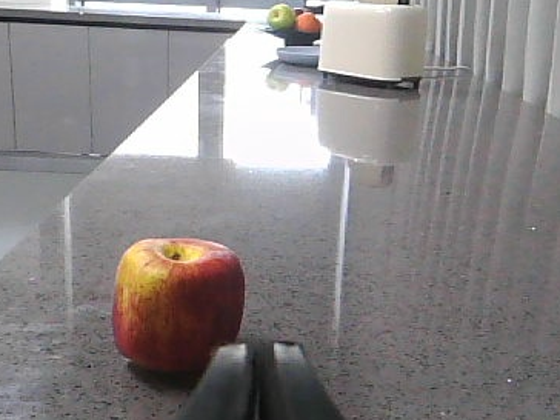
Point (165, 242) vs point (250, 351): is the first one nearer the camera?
no

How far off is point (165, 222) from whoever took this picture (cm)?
66.4 centimetres

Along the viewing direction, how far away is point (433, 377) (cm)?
42.0 centimetres

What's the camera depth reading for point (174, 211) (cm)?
69.6 centimetres

